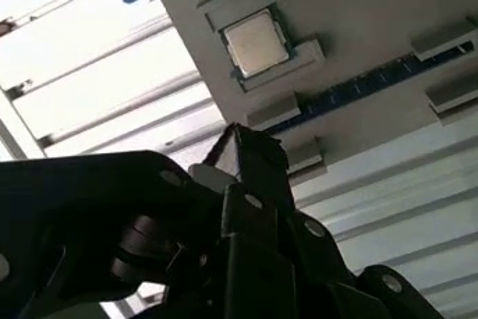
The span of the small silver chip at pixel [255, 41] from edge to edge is 3.2 centimeters.
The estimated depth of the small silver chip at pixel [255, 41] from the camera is 33.5 centimeters.
